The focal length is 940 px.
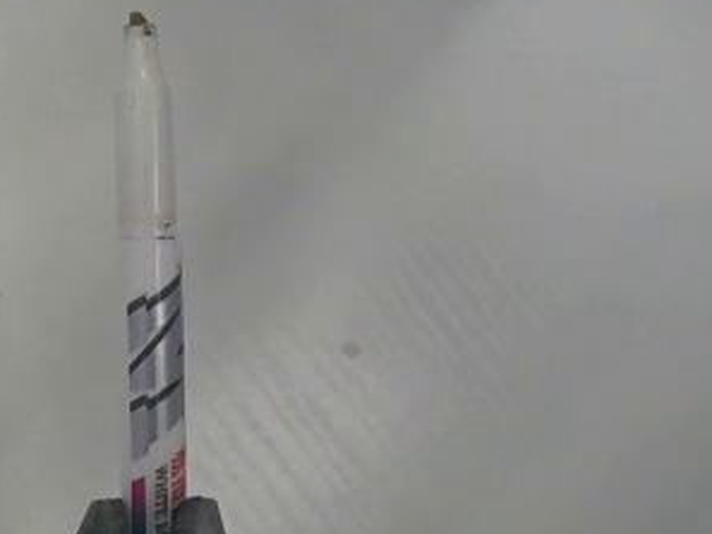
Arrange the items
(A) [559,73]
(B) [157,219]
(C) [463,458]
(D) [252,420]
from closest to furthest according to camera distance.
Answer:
(B) [157,219]
(D) [252,420]
(C) [463,458]
(A) [559,73]

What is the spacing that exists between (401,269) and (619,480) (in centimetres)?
8.9

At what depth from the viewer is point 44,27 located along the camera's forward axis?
0.197 meters

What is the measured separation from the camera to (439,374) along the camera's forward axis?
238mm

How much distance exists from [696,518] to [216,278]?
0.523 ft

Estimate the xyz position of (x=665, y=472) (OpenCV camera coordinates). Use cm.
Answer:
(8.6, 5.8, 27.2)

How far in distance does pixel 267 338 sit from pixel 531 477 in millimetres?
84

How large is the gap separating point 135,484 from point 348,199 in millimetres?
113

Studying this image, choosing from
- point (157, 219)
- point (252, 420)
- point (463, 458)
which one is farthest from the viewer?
point (463, 458)

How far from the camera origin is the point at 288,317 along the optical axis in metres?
0.219

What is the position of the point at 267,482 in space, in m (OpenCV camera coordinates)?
(-0.021, 0.050, 0.214)

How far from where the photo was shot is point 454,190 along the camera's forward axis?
0.799ft

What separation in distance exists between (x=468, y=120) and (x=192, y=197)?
0.077 meters

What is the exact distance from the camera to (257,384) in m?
0.214

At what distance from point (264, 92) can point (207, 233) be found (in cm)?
3.6

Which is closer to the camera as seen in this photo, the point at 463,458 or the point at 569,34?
the point at 463,458

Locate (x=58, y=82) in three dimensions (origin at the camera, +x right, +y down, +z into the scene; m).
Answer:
(-0.064, -0.040, 0.197)

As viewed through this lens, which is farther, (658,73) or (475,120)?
(658,73)

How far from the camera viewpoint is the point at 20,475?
18.7 cm

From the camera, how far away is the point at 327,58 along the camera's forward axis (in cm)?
22.9

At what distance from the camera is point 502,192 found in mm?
250

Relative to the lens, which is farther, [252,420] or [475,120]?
[475,120]

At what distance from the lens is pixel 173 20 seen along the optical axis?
211 mm
